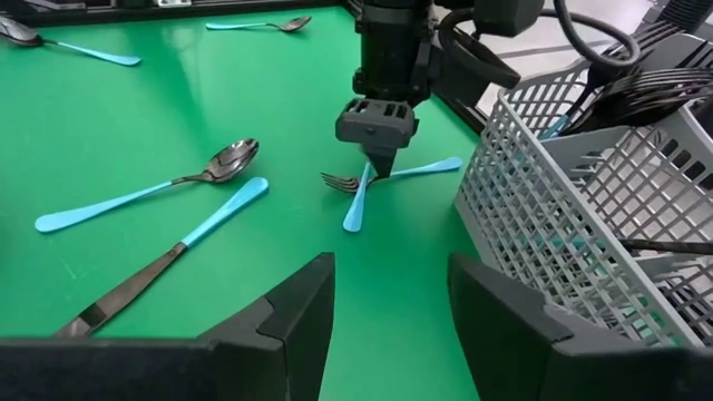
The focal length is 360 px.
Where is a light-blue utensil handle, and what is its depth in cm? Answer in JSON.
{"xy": [256, 185], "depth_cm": 37.0}
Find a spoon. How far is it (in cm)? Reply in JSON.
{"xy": [234, 157], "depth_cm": 36.3}
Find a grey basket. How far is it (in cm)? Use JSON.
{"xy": [560, 194], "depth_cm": 23.9}
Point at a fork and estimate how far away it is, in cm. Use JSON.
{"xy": [345, 184], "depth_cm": 37.7}
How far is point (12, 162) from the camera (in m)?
0.353
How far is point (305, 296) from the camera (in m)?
0.074
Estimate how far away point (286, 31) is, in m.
0.613
